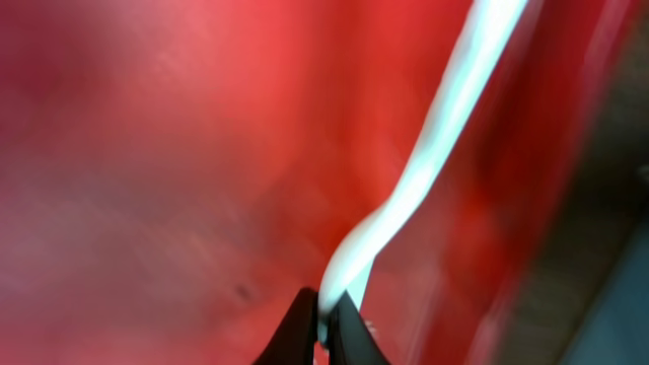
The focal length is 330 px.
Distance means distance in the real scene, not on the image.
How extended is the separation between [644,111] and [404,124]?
62 mm

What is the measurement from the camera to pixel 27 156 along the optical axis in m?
0.10

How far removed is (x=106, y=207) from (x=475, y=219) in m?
0.11

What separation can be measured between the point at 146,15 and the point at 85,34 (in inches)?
0.72

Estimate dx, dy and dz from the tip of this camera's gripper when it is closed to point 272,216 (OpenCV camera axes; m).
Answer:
(-0.015, -0.024, 0.007)

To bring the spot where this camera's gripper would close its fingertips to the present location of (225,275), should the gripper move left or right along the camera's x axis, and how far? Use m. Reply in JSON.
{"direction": "left", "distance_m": 0.032}

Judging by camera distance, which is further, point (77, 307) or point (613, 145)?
point (77, 307)

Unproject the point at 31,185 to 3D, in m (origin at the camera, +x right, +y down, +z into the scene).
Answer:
(-0.091, 0.001, 0.102)

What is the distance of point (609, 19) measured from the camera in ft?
0.26

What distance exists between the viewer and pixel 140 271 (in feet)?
0.36

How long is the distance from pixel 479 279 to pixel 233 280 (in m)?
0.08

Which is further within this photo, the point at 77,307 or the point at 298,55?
the point at 77,307

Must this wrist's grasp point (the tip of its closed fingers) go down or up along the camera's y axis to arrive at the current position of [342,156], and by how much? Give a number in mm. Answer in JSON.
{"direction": "up", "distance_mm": 42}

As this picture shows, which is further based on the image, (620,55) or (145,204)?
(145,204)

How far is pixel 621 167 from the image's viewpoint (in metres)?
0.09

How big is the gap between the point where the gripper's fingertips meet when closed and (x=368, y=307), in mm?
22

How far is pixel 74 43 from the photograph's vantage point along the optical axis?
8.9 cm

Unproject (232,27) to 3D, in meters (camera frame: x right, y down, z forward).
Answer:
(-0.023, -0.040, 0.086)

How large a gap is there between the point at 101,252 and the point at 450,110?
118 mm

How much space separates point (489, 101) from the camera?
0.09 m

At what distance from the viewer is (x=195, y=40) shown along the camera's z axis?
87mm

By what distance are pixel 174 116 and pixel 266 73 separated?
30 mm

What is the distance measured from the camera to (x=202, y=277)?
0.11 meters

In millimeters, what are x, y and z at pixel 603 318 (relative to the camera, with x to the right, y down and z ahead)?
(91, 44, 105)

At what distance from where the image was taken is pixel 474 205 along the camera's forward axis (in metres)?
0.10
